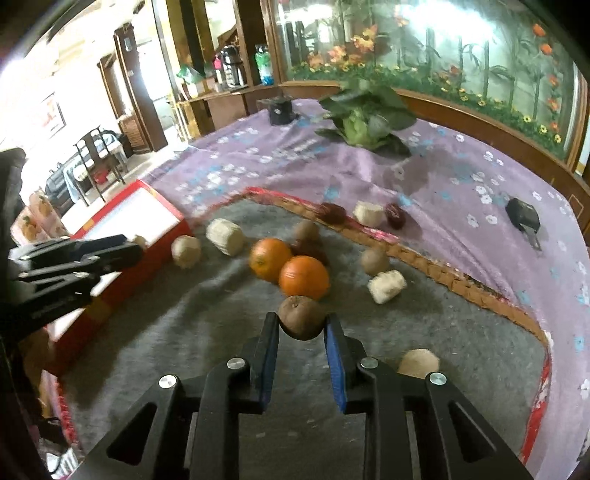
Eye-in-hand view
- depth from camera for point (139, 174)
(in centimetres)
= 232.5
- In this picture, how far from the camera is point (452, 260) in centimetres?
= 16.9
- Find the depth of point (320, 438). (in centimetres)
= 10.8
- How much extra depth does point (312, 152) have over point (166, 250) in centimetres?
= 12.6
